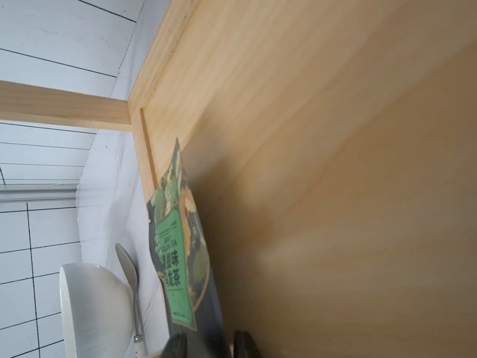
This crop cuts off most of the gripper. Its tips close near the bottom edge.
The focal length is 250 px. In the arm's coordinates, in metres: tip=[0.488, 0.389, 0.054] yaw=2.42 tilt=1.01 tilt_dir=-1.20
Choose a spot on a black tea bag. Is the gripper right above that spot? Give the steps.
Black tea bag: pixel (177, 261)
Where the gripper would land: (211, 347)
Offset right in the image ~ -0.022 m
Offset up in the image ~ 0.027 m
Image right, in the arm's axes = (cos(yaw), sin(yaw)) = (cos(2.42), sin(2.42)) = (-0.751, 0.661)
Image up, in the arm's axes = (-sin(yaw), cos(yaw)) = (-0.661, -0.751)
Move = offset right * image right + offset up * image up = -0.022 * (-0.751, 0.661) + 0.027 * (-0.661, -0.751) = (-0.001, -0.035) m
New position = tip + move = (0.488, 0.389) + (-0.001, -0.035) = (0.487, 0.354) m
Distance to move = sqrt((-0.001)**2 + (-0.035)**2) = 0.035 m
Lined up (within 0.02 m)? 0.035 >= 0.02, so no
